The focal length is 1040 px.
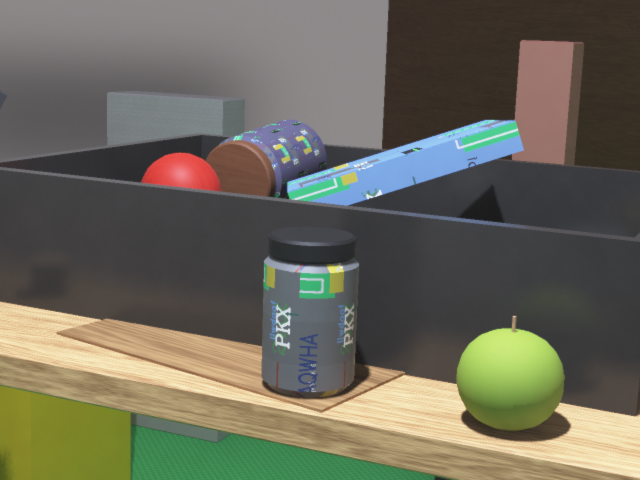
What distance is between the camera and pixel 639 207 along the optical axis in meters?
1.06

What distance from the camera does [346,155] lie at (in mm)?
1190

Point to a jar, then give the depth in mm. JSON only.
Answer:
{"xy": [309, 311], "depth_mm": 696}

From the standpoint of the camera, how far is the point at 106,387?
758 millimetres

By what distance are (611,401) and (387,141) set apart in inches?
227.68

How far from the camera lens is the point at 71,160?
105.0 cm

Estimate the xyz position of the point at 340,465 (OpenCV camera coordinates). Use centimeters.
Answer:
(5.7, 62.2, 286.9)

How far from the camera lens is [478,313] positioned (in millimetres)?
742

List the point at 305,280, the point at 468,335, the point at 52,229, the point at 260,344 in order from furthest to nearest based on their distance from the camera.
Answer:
the point at 52,229
the point at 260,344
the point at 468,335
the point at 305,280

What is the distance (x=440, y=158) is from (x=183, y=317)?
264mm

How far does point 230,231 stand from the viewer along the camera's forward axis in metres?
0.82

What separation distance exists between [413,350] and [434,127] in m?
5.35

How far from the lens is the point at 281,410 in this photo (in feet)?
2.30

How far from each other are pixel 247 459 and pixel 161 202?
2.14 metres

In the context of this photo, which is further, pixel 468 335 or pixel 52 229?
pixel 52 229

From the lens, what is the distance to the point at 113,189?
2.830ft

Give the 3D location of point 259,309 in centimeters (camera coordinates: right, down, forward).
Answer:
(-4.8, 5.5, 82.0)

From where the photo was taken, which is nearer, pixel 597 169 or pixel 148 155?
pixel 597 169
